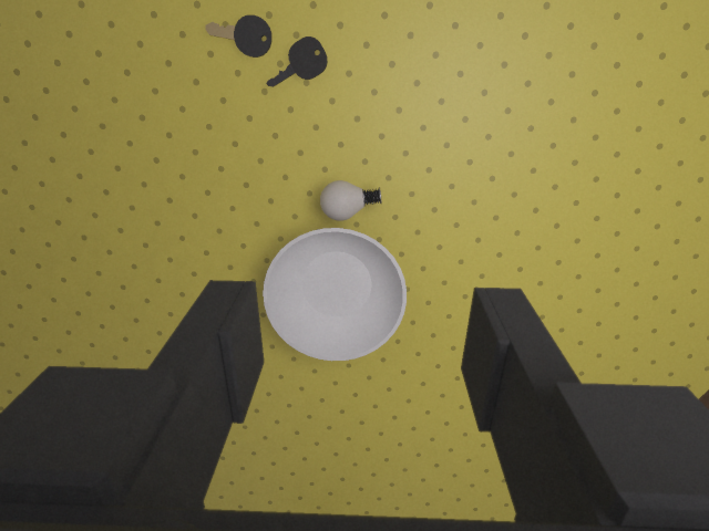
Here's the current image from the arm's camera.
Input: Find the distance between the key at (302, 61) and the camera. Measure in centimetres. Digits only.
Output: 30.6
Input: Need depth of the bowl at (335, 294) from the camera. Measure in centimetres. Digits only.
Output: 36.2
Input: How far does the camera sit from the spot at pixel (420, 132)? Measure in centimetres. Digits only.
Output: 32.4
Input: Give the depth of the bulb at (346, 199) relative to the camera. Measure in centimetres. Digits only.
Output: 31.0
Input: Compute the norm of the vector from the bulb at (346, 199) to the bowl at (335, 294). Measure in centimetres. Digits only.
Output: 9.1
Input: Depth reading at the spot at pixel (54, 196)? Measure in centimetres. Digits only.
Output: 34.1
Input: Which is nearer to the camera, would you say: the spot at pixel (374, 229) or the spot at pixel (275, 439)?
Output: spot at pixel (374, 229)
